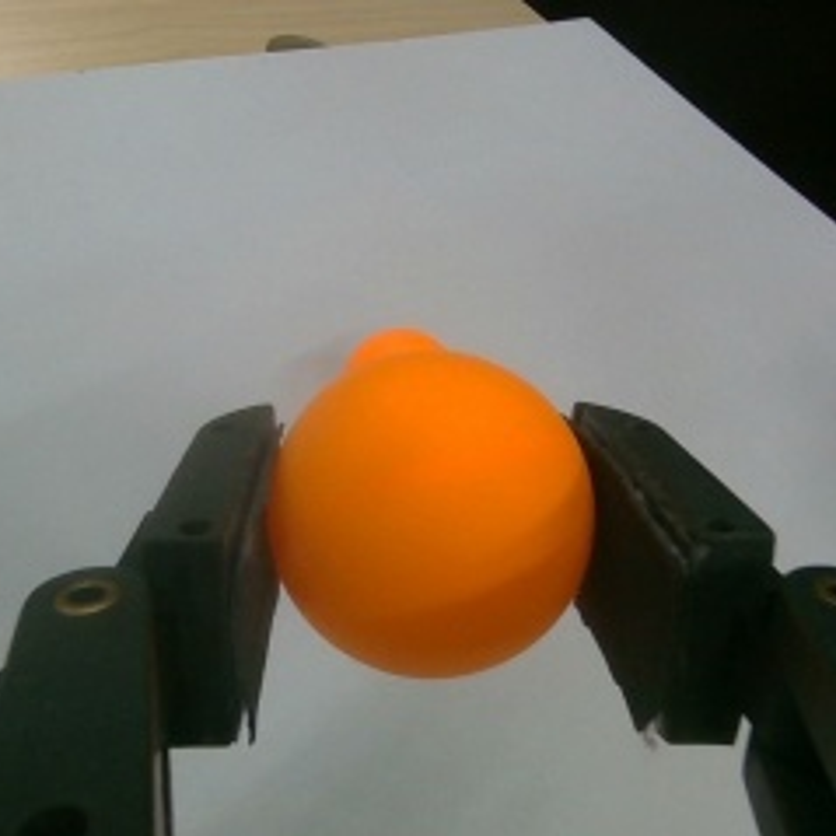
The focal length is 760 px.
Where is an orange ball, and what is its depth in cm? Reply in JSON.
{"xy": [428, 505], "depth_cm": 7.0}
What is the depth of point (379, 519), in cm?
7.0
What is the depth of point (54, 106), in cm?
31.9
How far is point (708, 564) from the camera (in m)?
0.064
